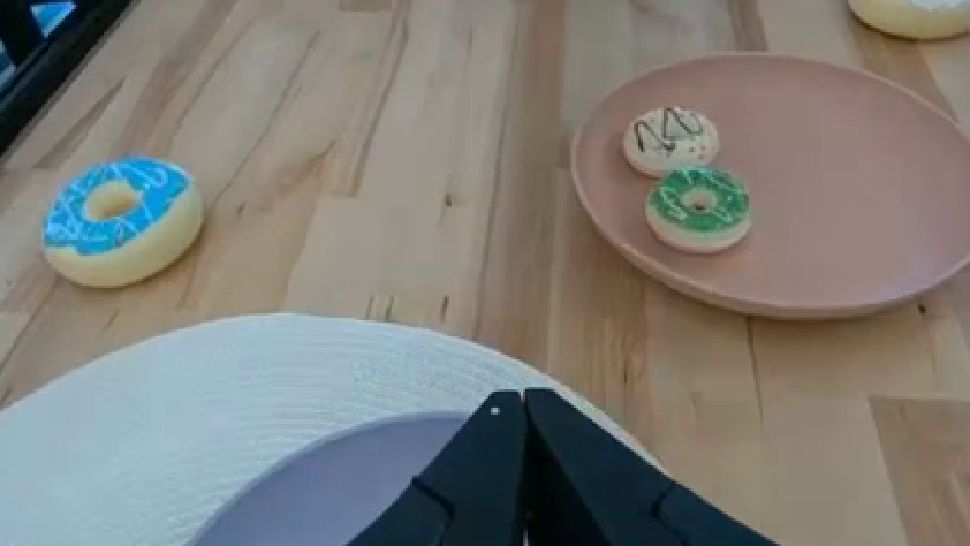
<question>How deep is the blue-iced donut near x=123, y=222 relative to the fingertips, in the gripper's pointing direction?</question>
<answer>26.9 cm</answer>
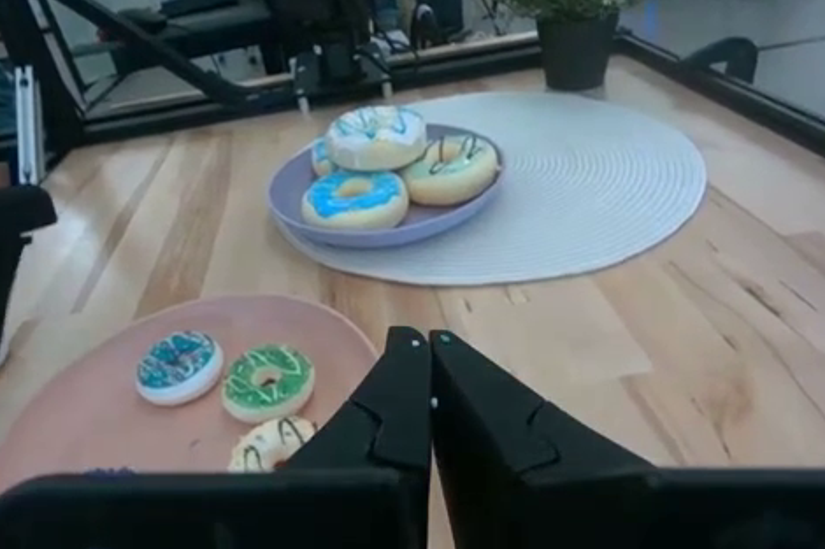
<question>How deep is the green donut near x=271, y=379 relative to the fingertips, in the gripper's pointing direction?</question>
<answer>16.0 cm</answer>
